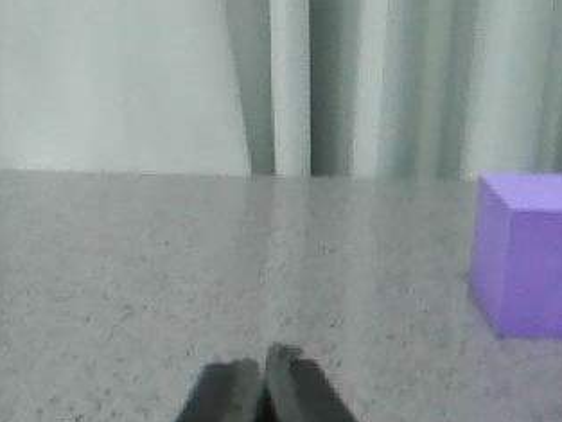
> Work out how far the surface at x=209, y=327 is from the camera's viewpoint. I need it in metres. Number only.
0.405
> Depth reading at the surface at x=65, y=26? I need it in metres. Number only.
0.631
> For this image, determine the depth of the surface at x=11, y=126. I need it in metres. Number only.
0.654
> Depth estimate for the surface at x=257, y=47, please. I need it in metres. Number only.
0.650
